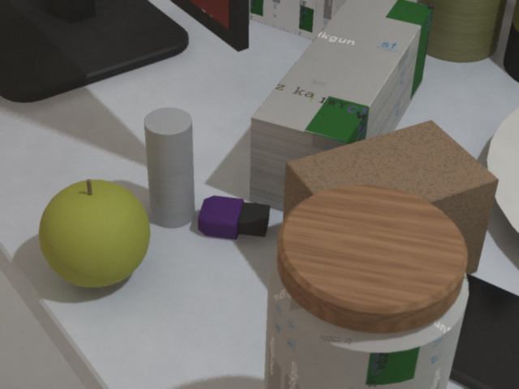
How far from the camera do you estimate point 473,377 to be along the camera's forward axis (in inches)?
19.39

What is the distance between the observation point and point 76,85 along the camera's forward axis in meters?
0.72

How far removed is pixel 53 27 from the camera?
2.545 feet

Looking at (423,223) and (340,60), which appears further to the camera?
(340,60)

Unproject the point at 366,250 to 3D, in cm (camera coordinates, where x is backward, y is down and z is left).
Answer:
(-36.2, 2.2, -4.2)

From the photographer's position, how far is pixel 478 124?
0.69 meters

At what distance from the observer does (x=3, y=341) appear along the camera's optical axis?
153.7cm

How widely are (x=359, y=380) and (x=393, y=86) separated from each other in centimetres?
32.0

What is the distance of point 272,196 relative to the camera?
0.60 m

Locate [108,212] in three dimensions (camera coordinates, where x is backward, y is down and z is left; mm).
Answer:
(-517, 10, 86)

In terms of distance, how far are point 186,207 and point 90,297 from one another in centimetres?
8.8

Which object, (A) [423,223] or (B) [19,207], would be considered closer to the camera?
(A) [423,223]

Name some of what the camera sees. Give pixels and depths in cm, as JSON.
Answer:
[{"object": "jar", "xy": [365, 292], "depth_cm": 34.4}, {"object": "box", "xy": [340, 89], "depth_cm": 59.8}]

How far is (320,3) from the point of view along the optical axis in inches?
30.02

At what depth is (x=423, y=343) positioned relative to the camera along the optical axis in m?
0.35

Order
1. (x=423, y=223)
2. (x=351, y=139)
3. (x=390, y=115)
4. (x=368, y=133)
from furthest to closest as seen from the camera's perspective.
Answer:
(x=390, y=115) > (x=368, y=133) > (x=351, y=139) > (x=423, y=223)

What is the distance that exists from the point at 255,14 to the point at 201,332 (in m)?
0.37

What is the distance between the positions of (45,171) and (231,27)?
18.5cm
